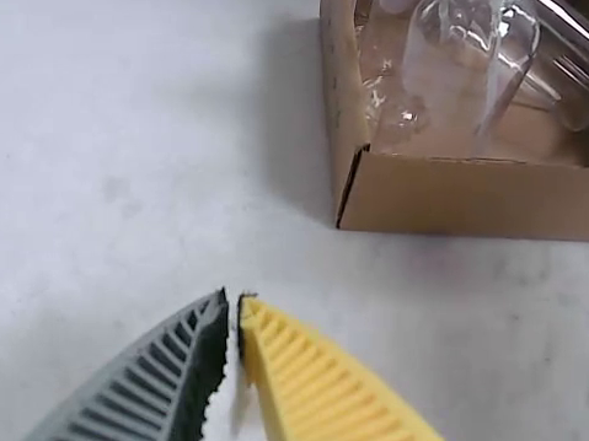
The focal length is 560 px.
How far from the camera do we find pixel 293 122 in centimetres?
30.7

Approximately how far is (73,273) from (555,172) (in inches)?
8.31

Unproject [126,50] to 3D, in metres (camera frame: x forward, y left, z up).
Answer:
(0.322, 0.100, 0.101)

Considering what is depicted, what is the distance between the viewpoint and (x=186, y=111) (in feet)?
0.994

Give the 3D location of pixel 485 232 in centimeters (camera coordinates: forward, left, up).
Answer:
(27.2, -9.0, -0.6)

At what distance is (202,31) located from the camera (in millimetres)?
342

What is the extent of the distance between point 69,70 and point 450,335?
244mm

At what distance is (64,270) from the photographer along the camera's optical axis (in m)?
0.243

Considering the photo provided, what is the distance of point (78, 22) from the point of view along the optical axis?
0.331m

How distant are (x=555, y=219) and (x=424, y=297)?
2.85 inches

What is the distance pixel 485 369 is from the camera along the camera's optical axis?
0.234m

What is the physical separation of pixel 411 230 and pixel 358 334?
60mm

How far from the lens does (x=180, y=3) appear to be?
355 mm

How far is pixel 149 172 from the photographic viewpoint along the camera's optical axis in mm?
277

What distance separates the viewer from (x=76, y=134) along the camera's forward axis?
0.930 feet

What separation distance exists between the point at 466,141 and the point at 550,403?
0.141 metres

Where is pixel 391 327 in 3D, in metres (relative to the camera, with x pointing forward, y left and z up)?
(0.243, -0.041, -0.045)

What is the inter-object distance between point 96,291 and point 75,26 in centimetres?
18.1
